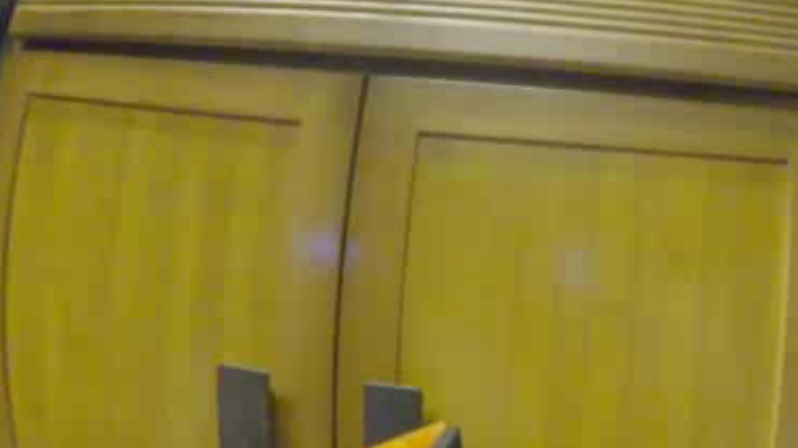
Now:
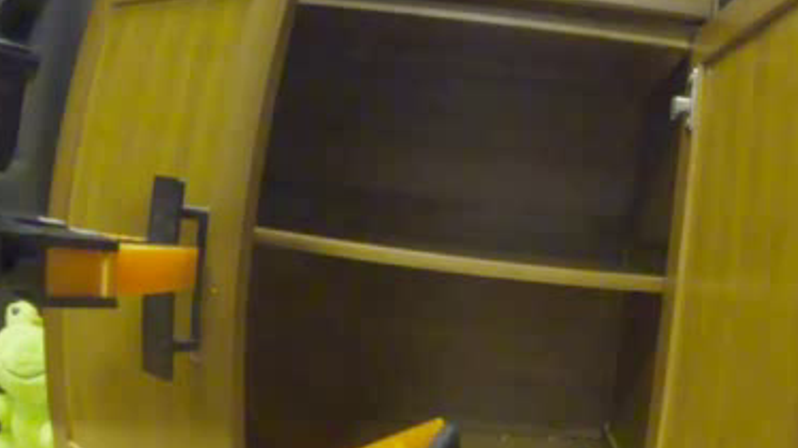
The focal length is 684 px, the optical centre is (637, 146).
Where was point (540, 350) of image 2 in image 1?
out of view
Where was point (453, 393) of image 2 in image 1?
out of view
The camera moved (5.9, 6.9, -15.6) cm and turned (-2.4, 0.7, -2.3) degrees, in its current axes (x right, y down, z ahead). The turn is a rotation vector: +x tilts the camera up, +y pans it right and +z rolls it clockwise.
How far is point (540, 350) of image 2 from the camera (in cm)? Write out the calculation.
Match in image 1: out of view, so can't triangulate
Estimated depth ≈ 83.9 cm
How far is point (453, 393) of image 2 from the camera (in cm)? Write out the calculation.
Match in image 1: out of view, so can't triangulate
Estimated depth ≈ 81.4 cm
